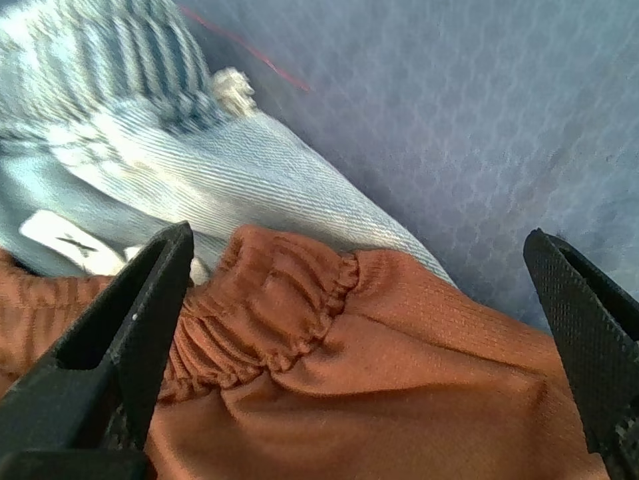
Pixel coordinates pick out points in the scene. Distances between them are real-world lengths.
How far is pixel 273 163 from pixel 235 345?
0.06 metres

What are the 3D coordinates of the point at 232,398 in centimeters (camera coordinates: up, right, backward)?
(-4.9, -2.7, -13.3)

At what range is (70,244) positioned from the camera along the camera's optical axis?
0.485 feet

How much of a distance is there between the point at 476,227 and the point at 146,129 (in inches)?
4.36

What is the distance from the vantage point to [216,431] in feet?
0.43

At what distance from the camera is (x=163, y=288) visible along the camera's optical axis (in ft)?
0.31

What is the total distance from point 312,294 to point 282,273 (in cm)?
1.1

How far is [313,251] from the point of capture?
130mm

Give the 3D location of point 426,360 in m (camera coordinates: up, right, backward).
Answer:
(-0.034, 0.030, -0.119)

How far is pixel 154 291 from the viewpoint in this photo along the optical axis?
0.291 ft

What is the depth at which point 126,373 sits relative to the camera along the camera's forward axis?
7.6 cm

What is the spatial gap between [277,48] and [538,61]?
8.9 cm

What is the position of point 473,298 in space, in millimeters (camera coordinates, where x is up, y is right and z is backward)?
(-20, 54, -149)

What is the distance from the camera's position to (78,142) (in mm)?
139

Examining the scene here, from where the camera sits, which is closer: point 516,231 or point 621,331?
point 621,331

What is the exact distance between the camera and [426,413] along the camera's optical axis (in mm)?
123

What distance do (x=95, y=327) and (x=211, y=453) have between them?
68mm

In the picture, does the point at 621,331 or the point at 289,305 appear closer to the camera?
the point at 621,331

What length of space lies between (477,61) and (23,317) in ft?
0.57

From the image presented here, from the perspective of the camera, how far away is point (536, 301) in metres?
0.14

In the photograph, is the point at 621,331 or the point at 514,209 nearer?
the point at 621,331
